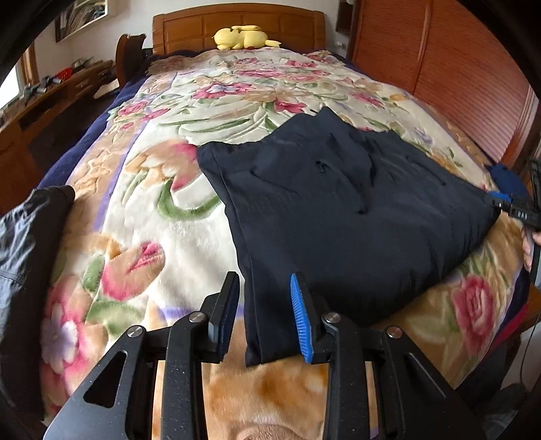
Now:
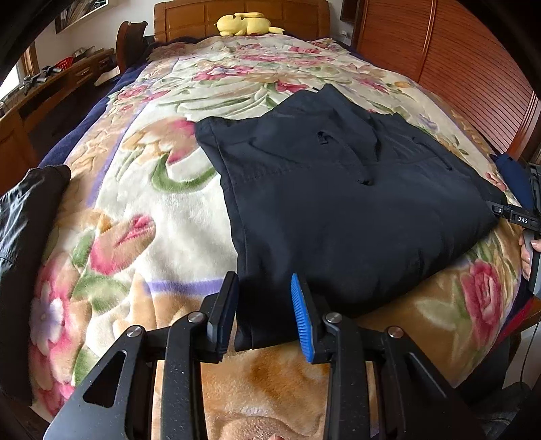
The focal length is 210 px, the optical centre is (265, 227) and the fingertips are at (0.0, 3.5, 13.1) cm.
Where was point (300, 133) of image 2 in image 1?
[299, 161]
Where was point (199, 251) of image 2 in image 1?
[208, 279]
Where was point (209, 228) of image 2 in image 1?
[216, 257]
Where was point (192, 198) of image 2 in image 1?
[198, 226]
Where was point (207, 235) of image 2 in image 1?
[214, 264]
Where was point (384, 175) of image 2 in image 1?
[378, 201]
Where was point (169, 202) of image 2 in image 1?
[176, 230]
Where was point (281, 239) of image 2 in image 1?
[284, 265]
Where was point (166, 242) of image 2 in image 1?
[177, 270]
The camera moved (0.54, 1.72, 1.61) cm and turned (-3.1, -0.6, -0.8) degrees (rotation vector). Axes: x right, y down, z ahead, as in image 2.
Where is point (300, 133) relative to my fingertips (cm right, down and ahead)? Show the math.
Same point in image 1: (299, 161)
Lens distortion: too large to triangulate
Depth by eye ≈ 22.2 cm
Right of the camera ≈ 4.1 cm
Down from the camera ≈ -10.7 cm
Offset = (right, down, depth) − fingertips = (4.1, -10.7, 22.2) − (0.0, 3.5, 13.1) = (4.1, -14.2, 9.1) cm
Between the fingers? no
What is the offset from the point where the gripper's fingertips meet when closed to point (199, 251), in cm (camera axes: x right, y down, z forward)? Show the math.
Same point in image 1: (208, 279)
Lens distortion: too large to triangulate
Depth by eye ≈ 17.4 cm
Right of the camera ≈ -5.7 cm
Down from the camera ≈ 2.1 cm
Offset = (right, down, depth) − fingertips = (-5.7, 2.1, 17.4) − (0.0, 3.5, 13.1) = (-5.7, -1.4, 4.3) cm
Between the fingers? no
